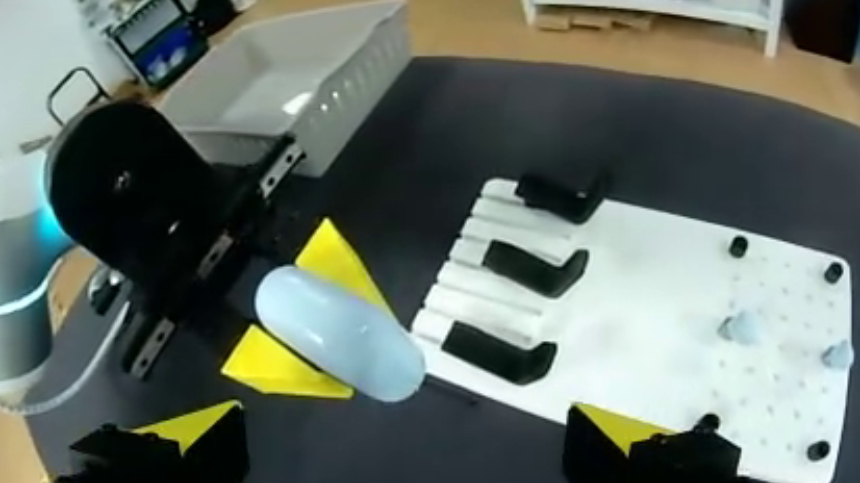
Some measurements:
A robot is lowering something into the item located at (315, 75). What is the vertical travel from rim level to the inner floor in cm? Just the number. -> 7.6
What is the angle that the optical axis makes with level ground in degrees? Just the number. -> 50
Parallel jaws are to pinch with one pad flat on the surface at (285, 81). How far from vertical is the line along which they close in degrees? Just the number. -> 3
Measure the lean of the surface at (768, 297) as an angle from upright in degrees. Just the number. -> 89
